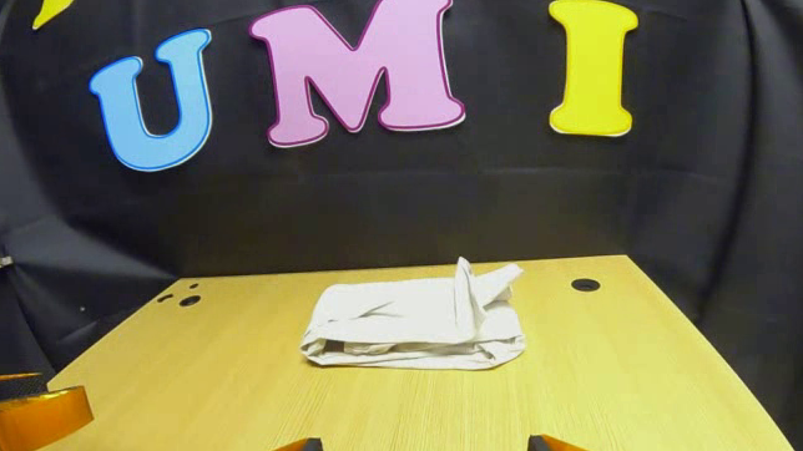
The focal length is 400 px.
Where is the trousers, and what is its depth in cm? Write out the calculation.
Position in the image: (419, 323)
Edge pixels: (312, 314), (516, 314)
Span in pixels = 516 − 312 = 204 px
Physical span ≈ 31.6 cm
Distance = focal length × physical span ÷ span in pixels = 400 × 31.6 ÷ 204 = 62.0 cm
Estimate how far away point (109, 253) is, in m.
0.823
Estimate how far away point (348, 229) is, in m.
0.809
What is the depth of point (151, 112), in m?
0.614
